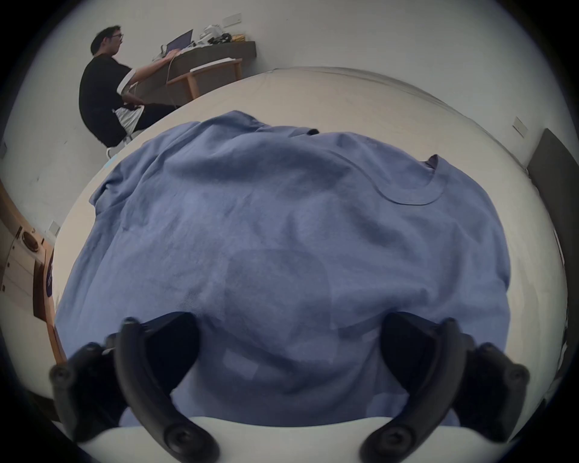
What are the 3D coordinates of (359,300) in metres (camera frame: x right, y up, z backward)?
(0.053, -0.053, -0.119)

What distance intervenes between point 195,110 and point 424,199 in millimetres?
517

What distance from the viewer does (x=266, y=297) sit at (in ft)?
0.407

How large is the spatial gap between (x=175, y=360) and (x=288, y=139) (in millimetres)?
218

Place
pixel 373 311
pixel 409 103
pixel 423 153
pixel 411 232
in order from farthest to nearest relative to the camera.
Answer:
pixel 409 103 > pixel 423 153 > pixel 411 232 > pixel 373 311

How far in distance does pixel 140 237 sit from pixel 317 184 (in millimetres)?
175

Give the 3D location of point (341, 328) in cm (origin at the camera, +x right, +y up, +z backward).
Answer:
(4.0, -7.4, -11.4)

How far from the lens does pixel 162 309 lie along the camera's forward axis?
0.401 feet

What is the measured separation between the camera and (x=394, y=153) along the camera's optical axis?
149mm

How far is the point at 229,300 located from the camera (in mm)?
123

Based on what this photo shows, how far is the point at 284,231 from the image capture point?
151mm

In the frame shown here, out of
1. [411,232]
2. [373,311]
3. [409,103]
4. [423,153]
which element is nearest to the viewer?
[373,311]

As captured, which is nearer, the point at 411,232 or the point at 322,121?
the point at 411,232

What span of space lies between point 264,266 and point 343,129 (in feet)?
0.668

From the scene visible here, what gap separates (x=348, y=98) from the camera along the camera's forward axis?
0.976ft

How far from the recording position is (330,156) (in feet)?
0.434

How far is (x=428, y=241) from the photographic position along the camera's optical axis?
0.142 metres

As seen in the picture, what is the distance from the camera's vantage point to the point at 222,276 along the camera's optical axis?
13.3 cm

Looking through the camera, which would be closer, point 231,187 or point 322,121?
point 231,187

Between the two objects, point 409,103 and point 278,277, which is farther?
point 409,103

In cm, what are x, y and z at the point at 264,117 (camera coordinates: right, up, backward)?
(-4.2, 18.7, -23.5)

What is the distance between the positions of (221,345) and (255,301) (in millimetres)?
49

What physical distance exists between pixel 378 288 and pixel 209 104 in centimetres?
52.6
